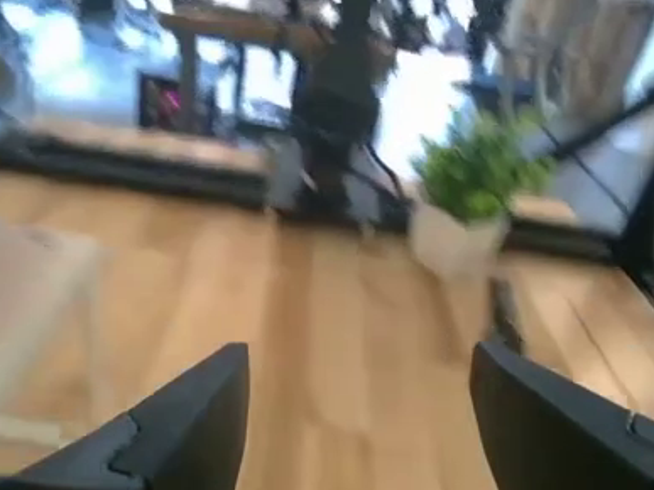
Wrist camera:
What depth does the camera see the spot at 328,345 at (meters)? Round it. It's roughly 0.43 meters from the lens.
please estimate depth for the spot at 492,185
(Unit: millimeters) 486 millimeters, roughly.
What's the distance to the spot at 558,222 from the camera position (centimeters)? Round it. Roughly 68 centimeters from the viewpoint.
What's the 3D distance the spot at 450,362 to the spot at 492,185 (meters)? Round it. ~0.16 meters
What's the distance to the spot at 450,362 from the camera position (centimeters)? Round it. It's about 44 centimeters away.
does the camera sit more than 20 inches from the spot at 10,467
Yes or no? no
